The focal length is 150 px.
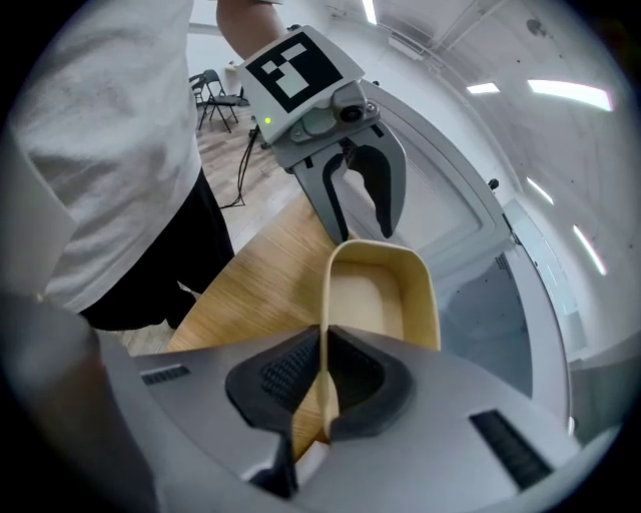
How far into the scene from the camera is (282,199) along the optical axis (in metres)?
1.41

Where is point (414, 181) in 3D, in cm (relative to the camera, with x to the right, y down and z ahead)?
(14.8, -11.5, 21.5)

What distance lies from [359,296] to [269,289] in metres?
0.14

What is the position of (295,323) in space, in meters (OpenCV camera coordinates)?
(-0.042, 0.106, 0.208)

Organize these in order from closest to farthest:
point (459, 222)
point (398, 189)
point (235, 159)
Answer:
1. point (398, 189)
2. point (459, 222)
3. point (235, 159)

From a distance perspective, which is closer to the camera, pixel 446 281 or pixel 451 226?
pixel 451 226

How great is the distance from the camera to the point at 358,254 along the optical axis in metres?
0.14

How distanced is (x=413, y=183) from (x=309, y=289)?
0.24m

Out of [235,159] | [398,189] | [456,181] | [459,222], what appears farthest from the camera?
[235,159]

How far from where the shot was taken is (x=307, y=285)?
24.5 cm

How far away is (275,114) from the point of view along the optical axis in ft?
0.28

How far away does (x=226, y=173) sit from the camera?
1.25m

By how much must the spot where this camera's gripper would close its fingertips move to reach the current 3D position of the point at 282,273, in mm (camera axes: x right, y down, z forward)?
(-59, -19, 129)

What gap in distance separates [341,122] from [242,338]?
0.851 feet

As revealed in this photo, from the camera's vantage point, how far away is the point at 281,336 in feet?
0.28

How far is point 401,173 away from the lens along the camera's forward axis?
12.6 cm

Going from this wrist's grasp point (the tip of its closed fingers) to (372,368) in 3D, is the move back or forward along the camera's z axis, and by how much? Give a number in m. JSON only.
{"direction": "back", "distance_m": 0.044}

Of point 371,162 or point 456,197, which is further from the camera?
point 456,197

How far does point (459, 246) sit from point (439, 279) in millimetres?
79

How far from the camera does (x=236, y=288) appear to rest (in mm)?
196

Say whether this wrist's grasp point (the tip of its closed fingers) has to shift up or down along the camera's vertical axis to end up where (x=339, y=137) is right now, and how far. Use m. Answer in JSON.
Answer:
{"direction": "up", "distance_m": 0.153}

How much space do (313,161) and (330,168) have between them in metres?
0.02

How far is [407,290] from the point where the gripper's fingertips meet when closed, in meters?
0.11

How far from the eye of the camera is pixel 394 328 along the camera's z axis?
14.8 cm

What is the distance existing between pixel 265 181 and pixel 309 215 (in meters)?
1.41

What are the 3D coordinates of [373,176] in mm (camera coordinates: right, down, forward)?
(53, -81, 150)

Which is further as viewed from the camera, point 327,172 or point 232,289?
point 232,289
